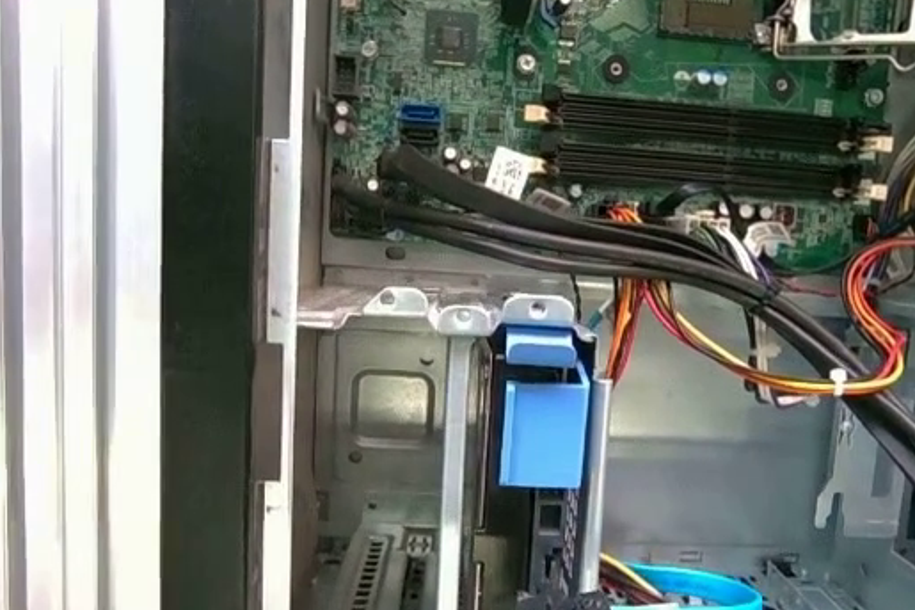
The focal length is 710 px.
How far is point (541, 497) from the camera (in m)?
0.181
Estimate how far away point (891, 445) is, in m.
0.241
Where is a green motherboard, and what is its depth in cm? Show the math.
Location: (468, 56)
Endpoints: (331, 65), (887, 82)
Size in pixels = √((887 - 331)² + (82 - 65)²) = 556 px
Real size ≈ 24.3 cm
Depth = focal length · real size / size in pixels = 710 · 24.3 / 556 = 31.0 cm
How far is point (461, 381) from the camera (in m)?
0.175
